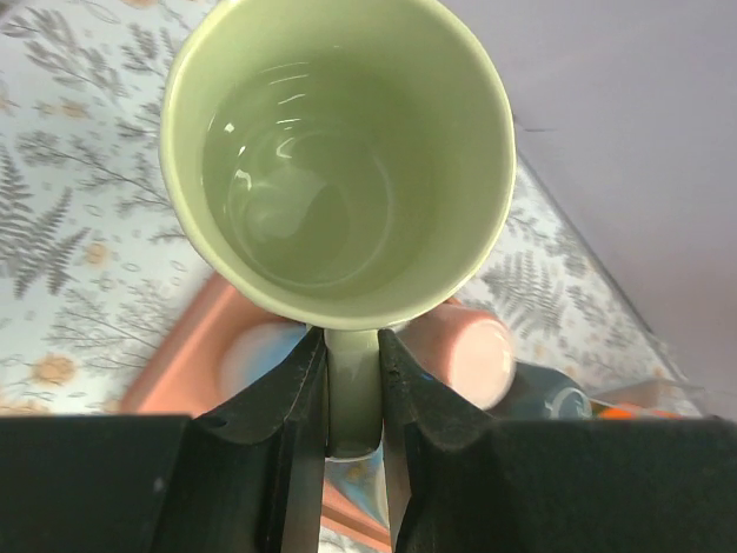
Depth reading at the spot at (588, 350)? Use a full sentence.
The spot at (588, 350) appears at a camera distance of 628 millimetres.
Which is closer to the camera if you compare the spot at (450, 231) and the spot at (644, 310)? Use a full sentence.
Of the spot at (644, 310) and the spot at (450, 231), the one nearer the lens is the spot at (450, 231).
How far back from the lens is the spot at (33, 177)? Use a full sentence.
The spot at (33, 177) sits 291 millimetres from the camera.
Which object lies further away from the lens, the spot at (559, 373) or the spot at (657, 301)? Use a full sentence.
For the spot at (559, 373) versus the spot at (657, 301), the deeper object is the spot at (657, 301).
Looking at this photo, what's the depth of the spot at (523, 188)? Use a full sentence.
Seen from the camera, the spot at (523, 188) lies at a depth of 551 millimetres.
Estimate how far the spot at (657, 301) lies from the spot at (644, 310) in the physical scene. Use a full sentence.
The distance from the spot at (644, 310) to the spot at (657, 301) is 35 millimetres.
